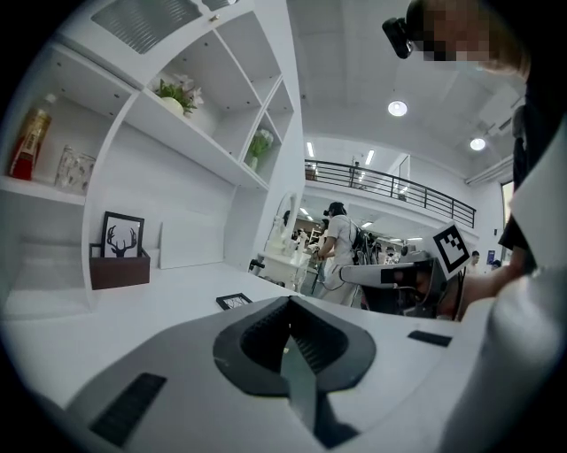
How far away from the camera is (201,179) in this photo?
1.938 ft

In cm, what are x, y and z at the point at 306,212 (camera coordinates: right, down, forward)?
(81.5, -61.7, 504.1)

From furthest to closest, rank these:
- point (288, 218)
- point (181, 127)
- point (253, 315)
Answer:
point (288, 218) > point (181, 127) > point (253, 315)

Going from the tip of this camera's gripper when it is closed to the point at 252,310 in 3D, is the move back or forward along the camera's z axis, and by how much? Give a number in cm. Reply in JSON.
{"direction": "back", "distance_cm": 2.7}

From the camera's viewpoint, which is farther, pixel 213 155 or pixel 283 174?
pixel 283 174

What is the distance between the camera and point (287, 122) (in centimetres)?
75.8

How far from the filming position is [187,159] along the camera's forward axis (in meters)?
0.487

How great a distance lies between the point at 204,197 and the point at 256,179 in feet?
0.979

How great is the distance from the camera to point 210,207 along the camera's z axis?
68.8cm

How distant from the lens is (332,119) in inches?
136.28

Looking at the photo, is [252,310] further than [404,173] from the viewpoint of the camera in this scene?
No

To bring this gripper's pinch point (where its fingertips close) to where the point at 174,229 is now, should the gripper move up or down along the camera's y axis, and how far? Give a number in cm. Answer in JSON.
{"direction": "up", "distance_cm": 5.0}

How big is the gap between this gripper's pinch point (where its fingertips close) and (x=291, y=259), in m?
1.364

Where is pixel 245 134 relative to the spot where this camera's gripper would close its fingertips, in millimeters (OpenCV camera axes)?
(-177, -457, 376)

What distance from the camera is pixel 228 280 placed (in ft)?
1.949

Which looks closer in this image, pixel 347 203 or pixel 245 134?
pixel 245 134

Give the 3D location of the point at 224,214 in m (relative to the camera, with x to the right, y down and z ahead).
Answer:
(-0.387, -0.091, 0.803)

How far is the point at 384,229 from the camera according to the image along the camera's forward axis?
4.212m

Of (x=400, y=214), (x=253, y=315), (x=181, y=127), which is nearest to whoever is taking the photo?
(x=253, y=315)

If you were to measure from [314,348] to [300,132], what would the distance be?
2.034 meters

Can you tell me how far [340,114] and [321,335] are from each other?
5142mm

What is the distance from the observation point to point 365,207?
3650mm

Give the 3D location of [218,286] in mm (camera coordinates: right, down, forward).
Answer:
(-287, 246, 511)

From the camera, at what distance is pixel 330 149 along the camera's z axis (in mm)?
4252

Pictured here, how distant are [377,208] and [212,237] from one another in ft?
14.017

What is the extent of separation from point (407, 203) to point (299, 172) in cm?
356.1

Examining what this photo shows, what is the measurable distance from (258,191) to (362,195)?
3.833 m
